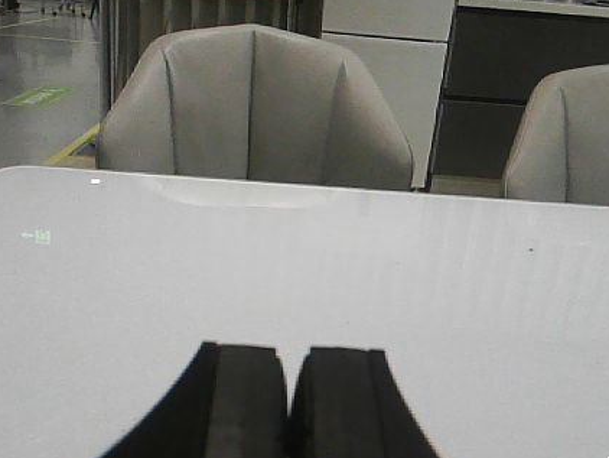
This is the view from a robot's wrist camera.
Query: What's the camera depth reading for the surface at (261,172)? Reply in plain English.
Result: Roughly 1.171 m from the viewpoint.
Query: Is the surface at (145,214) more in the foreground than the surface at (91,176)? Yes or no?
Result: yes
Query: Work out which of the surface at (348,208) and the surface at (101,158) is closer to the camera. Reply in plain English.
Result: The closer one is the surface at (348,208).
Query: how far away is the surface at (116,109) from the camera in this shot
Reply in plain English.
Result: It's 1.078 m away.
